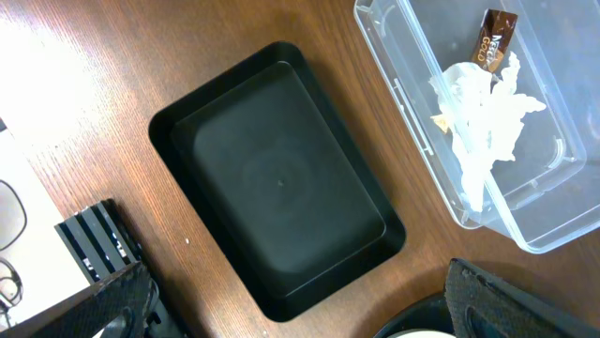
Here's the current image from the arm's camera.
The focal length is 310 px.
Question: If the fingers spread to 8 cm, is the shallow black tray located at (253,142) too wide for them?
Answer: yes

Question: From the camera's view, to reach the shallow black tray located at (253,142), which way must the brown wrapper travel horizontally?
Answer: left

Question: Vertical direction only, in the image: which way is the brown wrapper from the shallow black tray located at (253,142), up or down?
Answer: up

